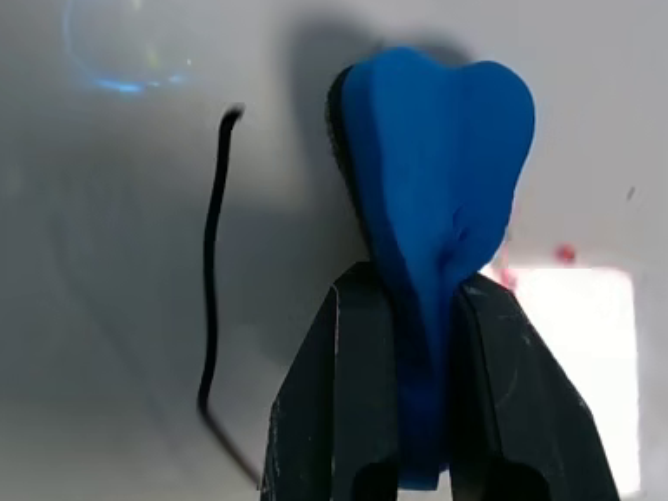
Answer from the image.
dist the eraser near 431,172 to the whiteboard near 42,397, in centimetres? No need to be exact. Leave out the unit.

9

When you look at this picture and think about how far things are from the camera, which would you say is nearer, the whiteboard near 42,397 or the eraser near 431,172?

eraser

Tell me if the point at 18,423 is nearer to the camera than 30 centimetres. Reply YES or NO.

YES

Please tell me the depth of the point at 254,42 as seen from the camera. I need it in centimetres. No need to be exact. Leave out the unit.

13

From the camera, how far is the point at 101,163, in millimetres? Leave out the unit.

127

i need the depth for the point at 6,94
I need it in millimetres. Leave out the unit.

123

